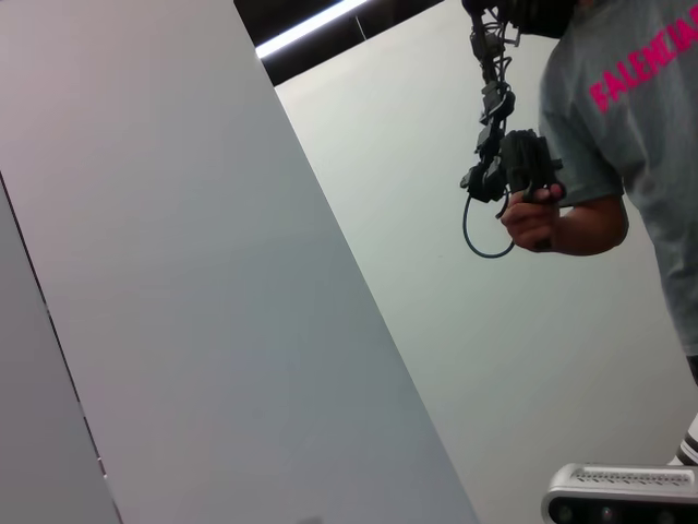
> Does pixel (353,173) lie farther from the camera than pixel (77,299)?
Yes
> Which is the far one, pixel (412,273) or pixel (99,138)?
Pixel (412,273)
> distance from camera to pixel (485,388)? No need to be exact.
Around 8 ft
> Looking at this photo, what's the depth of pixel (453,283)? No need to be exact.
Around 8 ft
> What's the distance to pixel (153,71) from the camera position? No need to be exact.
Around 3 ft
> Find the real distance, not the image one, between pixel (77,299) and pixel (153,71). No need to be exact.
Around 1 ft
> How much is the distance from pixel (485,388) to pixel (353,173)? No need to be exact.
Around 3 ft
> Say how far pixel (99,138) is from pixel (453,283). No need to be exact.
Around 6 ft
